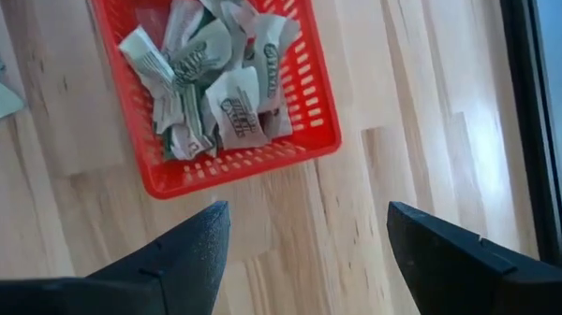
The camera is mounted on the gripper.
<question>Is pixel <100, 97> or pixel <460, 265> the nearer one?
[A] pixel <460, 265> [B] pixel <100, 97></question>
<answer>[A] pixel <460, 265></answer>
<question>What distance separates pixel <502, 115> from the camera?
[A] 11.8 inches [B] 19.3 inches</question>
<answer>[A] 11.8 inches</answer>
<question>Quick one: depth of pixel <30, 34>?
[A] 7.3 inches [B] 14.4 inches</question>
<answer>[A] 7.3 inches</answer>
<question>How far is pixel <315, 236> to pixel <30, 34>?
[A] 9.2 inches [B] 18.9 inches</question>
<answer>[A] 9.2 inches</answer>
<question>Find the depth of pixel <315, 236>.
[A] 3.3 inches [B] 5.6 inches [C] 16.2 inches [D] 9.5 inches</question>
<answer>[D] 9.5 inches</answer>
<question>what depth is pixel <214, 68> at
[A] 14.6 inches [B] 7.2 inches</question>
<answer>[B] 7.2 inches</answer>
